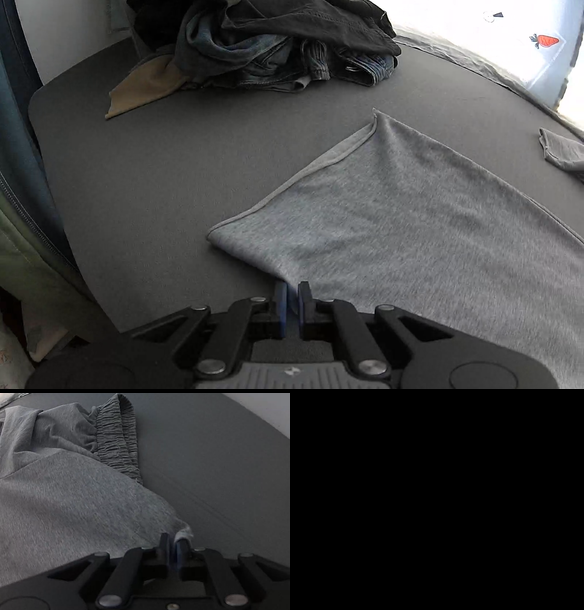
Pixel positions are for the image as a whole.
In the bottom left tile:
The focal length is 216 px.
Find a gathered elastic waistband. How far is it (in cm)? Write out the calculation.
Pixel: (118, 436)
Opposite edges: (96, 442), (137, 437)
Size in the image = sqrt((137 - 96)^2 + (442 - 437)^2) = 41 px
True size ≈ 6.3 cm
Distance = focal length * true size / size in the image = 216 * 6.3 / 41 = 33.2 cm
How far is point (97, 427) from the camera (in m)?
0.326
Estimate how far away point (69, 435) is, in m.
0.308
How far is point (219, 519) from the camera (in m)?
0.253
